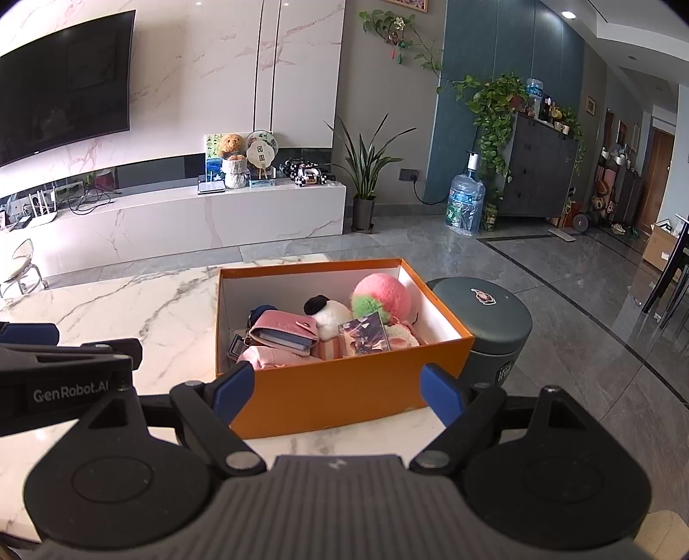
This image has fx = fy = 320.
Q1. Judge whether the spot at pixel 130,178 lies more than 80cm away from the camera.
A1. Yep

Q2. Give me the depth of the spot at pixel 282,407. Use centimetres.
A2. The range from the camera to the spot at pixel 282,407 is 32.4cm.

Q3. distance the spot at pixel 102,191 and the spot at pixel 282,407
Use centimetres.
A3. The 3D distance between the spot at pixel 102,191 and the spot at pixel 282,407 comes to 185.3cm.

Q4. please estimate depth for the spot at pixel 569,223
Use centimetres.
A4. Seen from the camera, the spot at pixel 569,223 lies at a depth of 281.0cm.

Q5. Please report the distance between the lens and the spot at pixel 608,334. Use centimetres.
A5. The spot at pixel 608,334 is at a depth of 123.7cm.

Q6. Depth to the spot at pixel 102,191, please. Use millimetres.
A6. The distance between the lens and the spot at pixel 102,191 is 1435mm.

